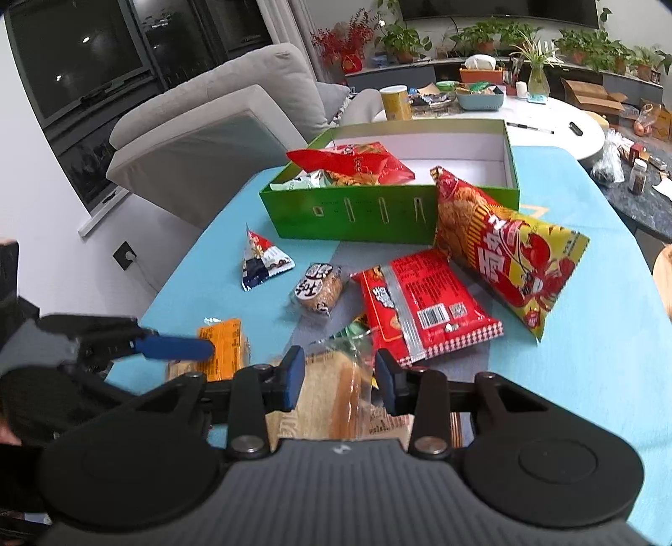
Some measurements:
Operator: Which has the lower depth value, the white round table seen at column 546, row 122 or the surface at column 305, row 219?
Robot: The surface at column 305, row 219.
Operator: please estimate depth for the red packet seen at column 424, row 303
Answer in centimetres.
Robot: 21.3 cm.
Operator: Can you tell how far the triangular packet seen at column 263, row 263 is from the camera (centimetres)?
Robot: 32.6 cm.
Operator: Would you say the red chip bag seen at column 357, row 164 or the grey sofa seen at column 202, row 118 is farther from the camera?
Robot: The grey sofa.
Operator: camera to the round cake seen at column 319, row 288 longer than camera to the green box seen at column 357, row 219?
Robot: No.
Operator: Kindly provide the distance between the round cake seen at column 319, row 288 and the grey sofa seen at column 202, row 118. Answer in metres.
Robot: 0.460 m.
